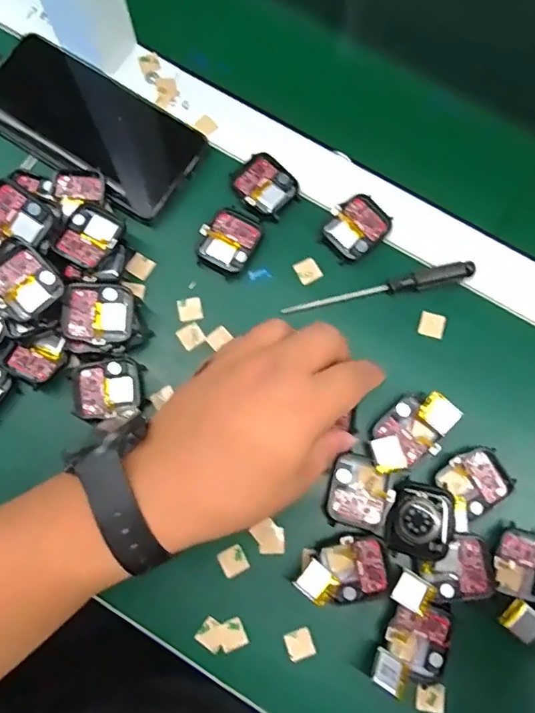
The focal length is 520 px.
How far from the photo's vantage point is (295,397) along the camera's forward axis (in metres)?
0.263

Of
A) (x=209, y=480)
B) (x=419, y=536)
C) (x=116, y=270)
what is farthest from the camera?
(x=116, y=270)

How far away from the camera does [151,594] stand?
0.315 meters

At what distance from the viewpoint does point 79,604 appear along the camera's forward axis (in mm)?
286

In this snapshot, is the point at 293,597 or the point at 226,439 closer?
the point at 226,439

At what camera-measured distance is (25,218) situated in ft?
1.099

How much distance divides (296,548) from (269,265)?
0.187m

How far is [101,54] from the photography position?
15.03 inches

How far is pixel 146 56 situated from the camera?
0.396 m

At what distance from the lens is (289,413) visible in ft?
0.851

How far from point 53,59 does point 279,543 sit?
1.312 feet

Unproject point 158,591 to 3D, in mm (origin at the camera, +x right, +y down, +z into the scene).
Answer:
(-66, 142, 316)

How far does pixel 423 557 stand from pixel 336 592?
0.184 feet

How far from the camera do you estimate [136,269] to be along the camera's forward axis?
363mm

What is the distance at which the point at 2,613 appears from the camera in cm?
26.5

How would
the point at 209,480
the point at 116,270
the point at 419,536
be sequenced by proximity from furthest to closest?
the point at 116,270 → the point at 419,536 → the point at 209,480

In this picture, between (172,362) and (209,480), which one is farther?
(172,362)

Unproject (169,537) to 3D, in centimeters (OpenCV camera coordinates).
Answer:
(-4.5, 8.4, 24.3)

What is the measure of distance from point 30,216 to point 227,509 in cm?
22.5

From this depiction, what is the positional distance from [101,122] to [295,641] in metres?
0.443

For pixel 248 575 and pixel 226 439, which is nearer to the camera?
pixel 226 439

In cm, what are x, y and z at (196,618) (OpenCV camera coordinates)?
(-4.3, 15.9, 31.8)

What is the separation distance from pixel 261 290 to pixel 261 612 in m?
0.207
